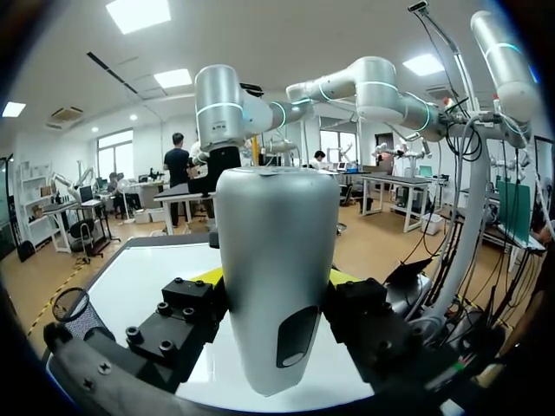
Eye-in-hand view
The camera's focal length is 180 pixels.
Q1. Tell me the distance from the viewpoint to the spot at pixel (x=423, y=185). [feet]
A1. 7.1 feet.

Q2. Tell me the distance between the spot at pixel (x=423, y=185) and the spot at pixel (x=251, y=50). [feet]
A2. 10.7 feet.

Q3. How much distance separates the camera from the spot at pixel (x=375, y=217) (feet)?
A3. 9.8 feet.

Q4. In this picture, how far from the camera is the spot at pixel (x=426, y=190) (feet)?
A4. 7.3 feet.

Q5. How far does the spot at pixel (x=251, y=50) lie from the point of view of this shot (feet)?
A5. 6.3 feet.

Q6. how far is the spot at pixel (x=206, y=284) from the spot at pixel (x=375, y=217) in real life
[feet]
A6. 11.4 feet.

Q7. How far back from the lens is the spot at pixel (x=206, y=284) (feet)?
A7. 0.3 feet.

Q8. Distance of the spot at pixel (x=426, y=190) relative to the spot at pixel (x=226, y=200) (feet)?
A8. 10.6 feet.

